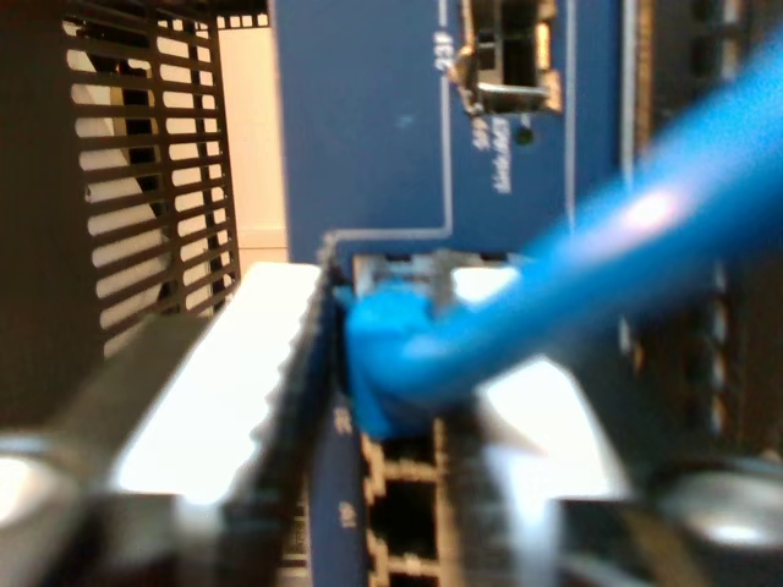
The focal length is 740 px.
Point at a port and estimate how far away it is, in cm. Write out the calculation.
Position in the image: (504, 73)
Opposite edges: (457, 58), (551, 53)
Apparent span = √((551 - 457)² + (58 - 53)²) = 94 px
Actual span ≈ 1.2 cm
Depth = focal length · actual span / apparent span = 740 · 1.2 / 94 = 9.4 cm
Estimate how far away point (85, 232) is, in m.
0.339
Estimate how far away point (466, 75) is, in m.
0.095
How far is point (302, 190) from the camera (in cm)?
10.1
